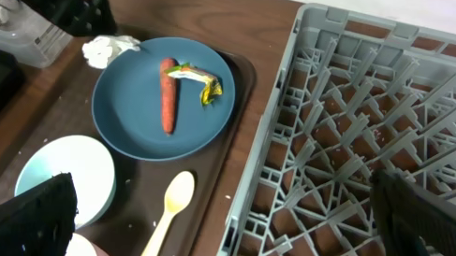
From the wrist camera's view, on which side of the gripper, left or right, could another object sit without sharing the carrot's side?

Right.

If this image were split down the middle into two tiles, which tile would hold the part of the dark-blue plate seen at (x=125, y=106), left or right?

Left.

